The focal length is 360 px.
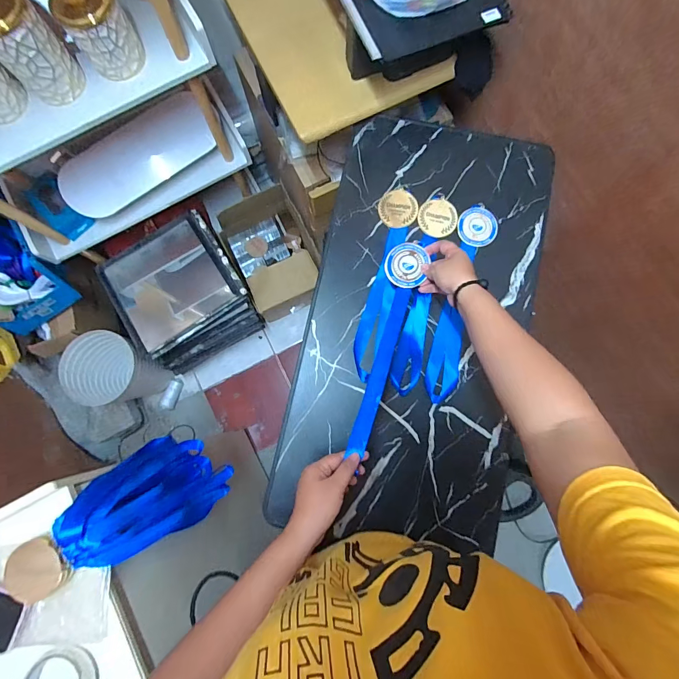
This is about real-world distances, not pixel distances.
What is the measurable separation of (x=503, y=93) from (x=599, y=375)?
0.683 m

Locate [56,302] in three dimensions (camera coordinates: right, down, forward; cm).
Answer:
(-81.4, -10.5, 104.9)

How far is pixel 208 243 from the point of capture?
1125 mm

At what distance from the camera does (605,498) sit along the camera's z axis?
285 mm

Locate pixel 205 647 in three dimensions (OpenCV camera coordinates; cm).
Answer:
(-12.9, 29.7, 35.1)

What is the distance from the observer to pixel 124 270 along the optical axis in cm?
118.2

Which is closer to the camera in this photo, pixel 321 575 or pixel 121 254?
pixel 321 575

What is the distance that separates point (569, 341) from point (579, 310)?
92mm

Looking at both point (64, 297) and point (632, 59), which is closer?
point (632, 59)

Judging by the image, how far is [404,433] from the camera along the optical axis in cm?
64.4

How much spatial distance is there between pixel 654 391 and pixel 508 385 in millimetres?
606

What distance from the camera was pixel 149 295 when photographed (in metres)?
1.522

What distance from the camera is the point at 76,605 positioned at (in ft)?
1.591

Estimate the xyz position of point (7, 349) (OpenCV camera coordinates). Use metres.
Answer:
(-0.922, 0.027, 1.012)

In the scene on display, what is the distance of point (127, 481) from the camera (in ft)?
1.875

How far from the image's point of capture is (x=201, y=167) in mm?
1208

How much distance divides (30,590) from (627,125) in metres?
1.109

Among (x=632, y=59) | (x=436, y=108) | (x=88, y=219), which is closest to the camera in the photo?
(x=632, y=59)

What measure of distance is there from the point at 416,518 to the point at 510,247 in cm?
52.0

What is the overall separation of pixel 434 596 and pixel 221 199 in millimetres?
1391

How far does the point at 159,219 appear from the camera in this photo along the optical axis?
1207 mm

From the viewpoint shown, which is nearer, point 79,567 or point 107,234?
point 79,567

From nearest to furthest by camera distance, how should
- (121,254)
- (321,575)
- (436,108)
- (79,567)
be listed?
1. (321,575)
2. (79,567)
3. (436,108)
4. (121,254)
